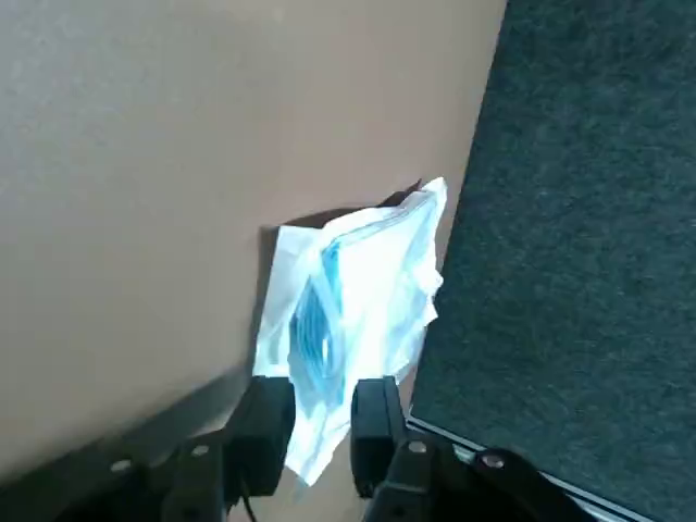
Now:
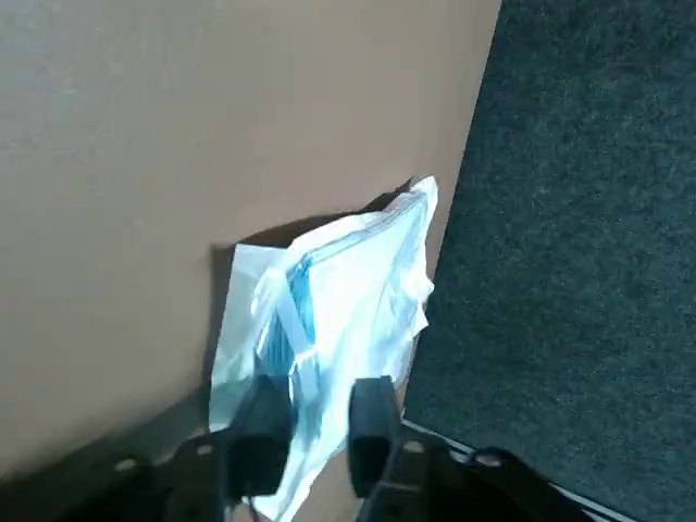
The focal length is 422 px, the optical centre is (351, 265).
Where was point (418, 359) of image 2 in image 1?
[426, 354]
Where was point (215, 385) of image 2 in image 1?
[259, 352]
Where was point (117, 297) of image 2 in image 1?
[194, 264]
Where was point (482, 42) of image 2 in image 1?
[485, 53]
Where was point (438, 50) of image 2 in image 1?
[445, 61]
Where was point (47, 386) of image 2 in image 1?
[145, 330]
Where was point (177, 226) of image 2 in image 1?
[237, 210]
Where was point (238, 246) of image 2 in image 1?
[282, 227]
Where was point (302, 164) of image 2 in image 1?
[330, 162]
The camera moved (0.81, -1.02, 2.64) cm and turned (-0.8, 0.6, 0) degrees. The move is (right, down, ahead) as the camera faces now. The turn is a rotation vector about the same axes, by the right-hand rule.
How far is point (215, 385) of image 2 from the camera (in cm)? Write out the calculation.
Match in image 1: (259, 352)
Lens distortion: small
With the camera's turn undone = (259, 352) rotated by (0.8, -0.6, 0) degrees = (255, 346)
Disparity in x = 255 − 215 = 40 px
Pixels from centre = 255 − 351 = -96 px
Depth = (focal length × move right − pixels from centre × move ahead) ÷ disparity = (422 × 0.81 − (-96) × 2.64) ÷ 40 = (341.82 − (-253.44)) ÷ 40 = 595.26 ÷ 40 = 14.9 cm
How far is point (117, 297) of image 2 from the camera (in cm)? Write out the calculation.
Match in image 1: (194, 264)
Lens distortion: small
With the camera's turn undone = (194, 264) rotated by (0.8, -0.6, 0) degrees = (189, 258)
Disparity in x = 189 − 117 = 72 px
Pixels from centre = 189 − 351 = -162 px
Depth = (focal length × move right − pixels from centre × move ahead) ÷ disparity = (422 × 0.81 − (-162) × 2.64) ÷ 72 = (341.82 − (-427.68)) ÷ 72 = 769.5 ÷ 72 = 10.7 cm
